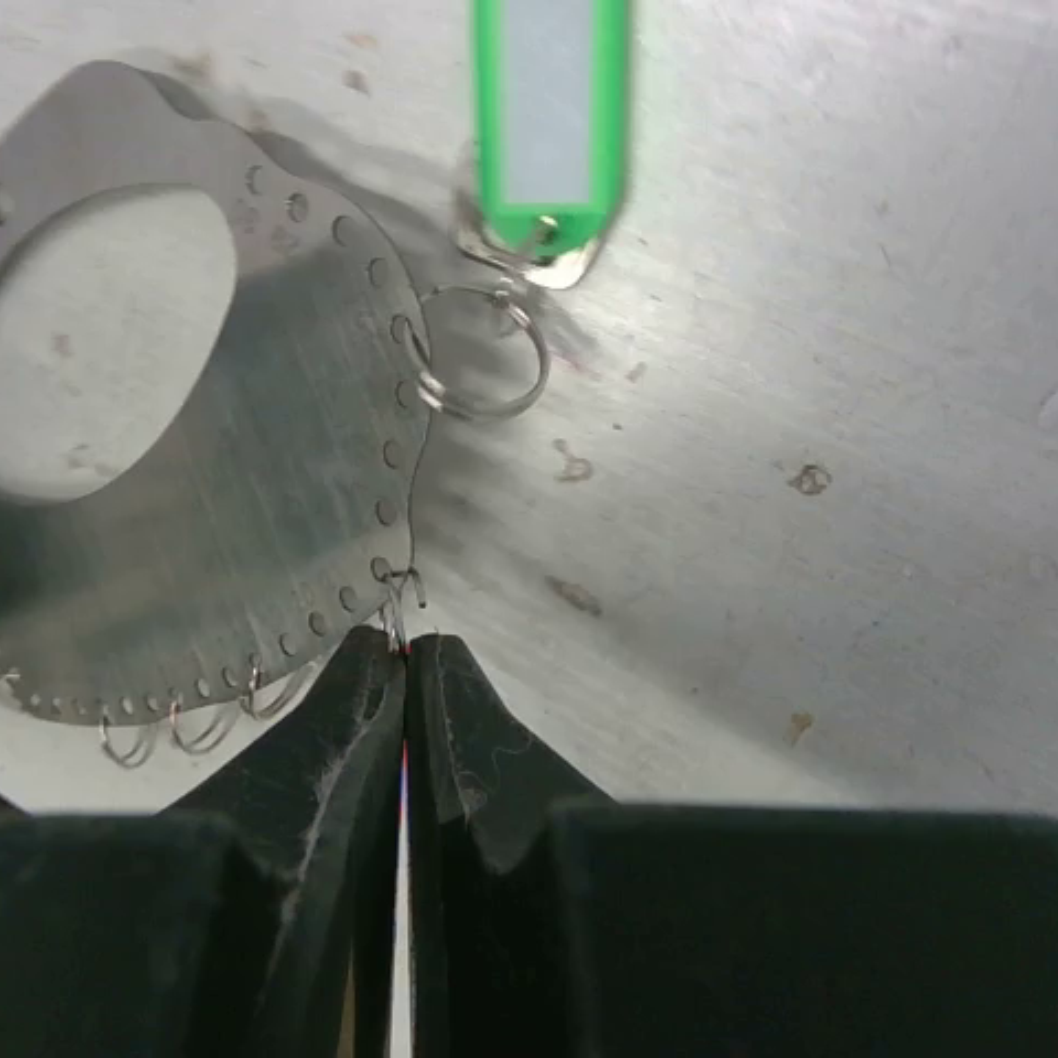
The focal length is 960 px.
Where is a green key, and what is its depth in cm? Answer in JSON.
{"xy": [549, 113], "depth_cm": 14.0}
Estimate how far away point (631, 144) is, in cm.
13.7
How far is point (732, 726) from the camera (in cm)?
16.3
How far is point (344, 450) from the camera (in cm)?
17.2
